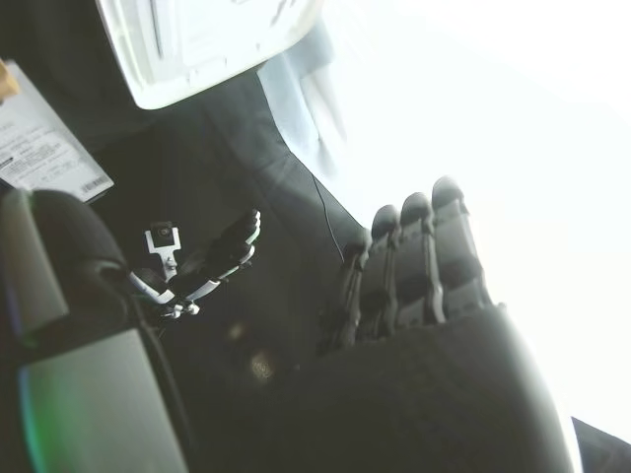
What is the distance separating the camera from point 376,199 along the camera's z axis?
0.57m
